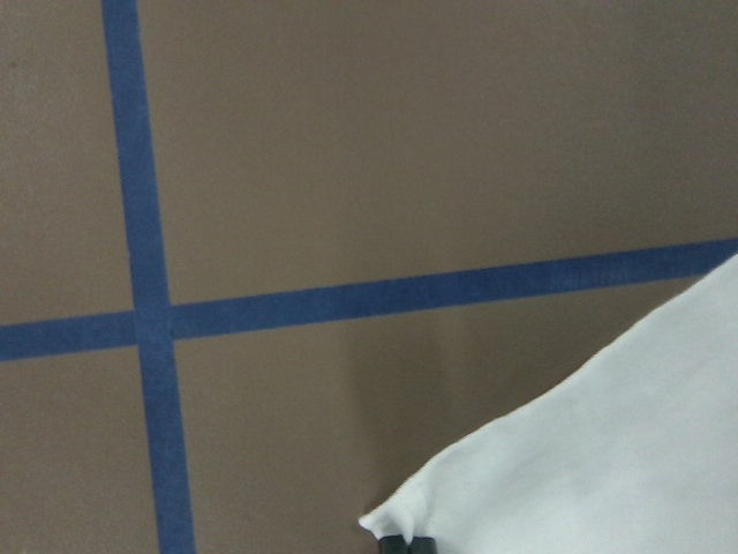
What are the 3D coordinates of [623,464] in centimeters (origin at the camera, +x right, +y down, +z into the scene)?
(7.5, 5.5, 15.9)

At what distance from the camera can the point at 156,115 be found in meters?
0.156

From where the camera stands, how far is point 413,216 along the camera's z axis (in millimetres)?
159

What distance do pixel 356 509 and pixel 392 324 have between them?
0.179 ft

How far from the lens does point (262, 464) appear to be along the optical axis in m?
0.155

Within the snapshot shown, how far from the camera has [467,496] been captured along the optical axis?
0.512 feet

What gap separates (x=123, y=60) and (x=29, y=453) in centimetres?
11.6

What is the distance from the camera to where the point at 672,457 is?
0.159 m

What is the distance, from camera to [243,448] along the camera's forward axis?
15.5 centimetres

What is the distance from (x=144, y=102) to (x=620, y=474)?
17.8cm

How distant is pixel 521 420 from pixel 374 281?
0.196 feet

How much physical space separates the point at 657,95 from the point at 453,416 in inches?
4.53

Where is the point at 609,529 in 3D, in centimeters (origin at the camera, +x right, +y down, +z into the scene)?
(7.1, 7.4, 15.8)

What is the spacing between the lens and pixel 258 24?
0.520 feet

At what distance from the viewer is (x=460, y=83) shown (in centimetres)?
16.0

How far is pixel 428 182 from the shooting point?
159 mm

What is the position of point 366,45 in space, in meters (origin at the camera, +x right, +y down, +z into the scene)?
(-0.001, -0.070, 0.160)

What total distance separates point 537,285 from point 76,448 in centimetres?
14.2
